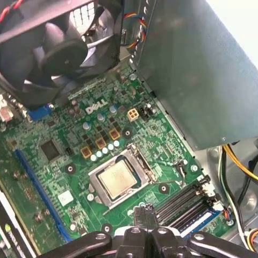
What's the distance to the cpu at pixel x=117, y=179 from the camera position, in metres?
0.232 m

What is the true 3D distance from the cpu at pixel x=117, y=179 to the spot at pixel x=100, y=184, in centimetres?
1.9 cm

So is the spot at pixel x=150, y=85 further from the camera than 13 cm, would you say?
Yes

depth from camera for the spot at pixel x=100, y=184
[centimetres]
23.1 cm

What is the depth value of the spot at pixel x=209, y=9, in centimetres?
12.8 cm

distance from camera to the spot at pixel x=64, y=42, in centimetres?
14.1 cm

